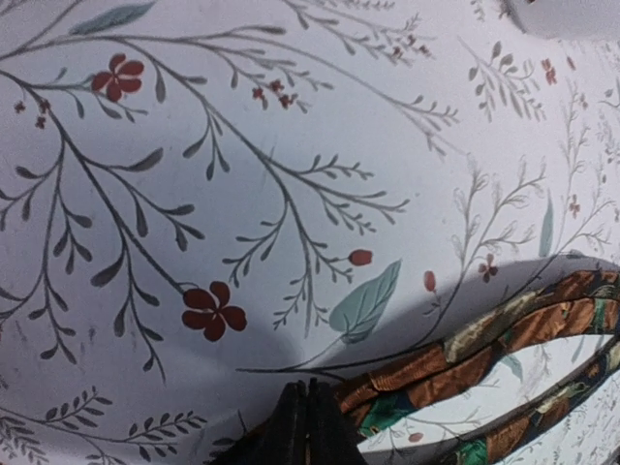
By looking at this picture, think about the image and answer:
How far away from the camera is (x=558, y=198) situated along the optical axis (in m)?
0.142

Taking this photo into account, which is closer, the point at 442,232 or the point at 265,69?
the point at 265,69

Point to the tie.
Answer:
[504, 339]

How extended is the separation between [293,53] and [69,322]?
0.357 feet

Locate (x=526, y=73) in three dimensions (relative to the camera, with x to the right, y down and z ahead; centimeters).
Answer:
(11.3, -8.0, 13.2)

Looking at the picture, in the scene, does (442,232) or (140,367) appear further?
(442,232)

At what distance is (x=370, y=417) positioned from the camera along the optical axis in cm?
10.4

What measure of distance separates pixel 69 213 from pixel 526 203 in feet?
0.590

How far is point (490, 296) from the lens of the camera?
126 mm

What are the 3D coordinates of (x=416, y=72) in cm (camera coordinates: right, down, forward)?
(4.1, -5.8, 11.0)

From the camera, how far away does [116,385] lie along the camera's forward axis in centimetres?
8.3

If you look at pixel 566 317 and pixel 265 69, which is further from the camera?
pixel 566 317

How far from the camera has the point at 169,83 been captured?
8.5 cm

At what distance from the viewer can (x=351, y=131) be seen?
0.338 feet

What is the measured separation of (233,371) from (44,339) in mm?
62

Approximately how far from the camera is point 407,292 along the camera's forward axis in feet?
0.368

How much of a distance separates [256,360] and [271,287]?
2.4 centimetres

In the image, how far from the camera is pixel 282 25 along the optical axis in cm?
9.4
